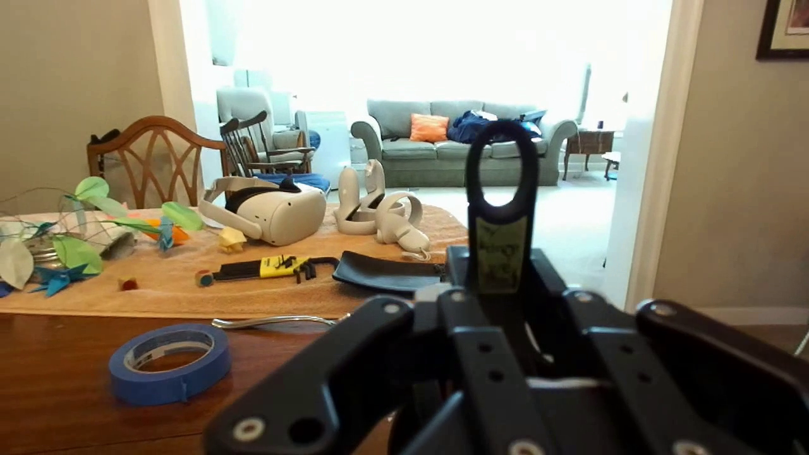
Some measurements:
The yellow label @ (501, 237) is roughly 1.5 centimetres across.
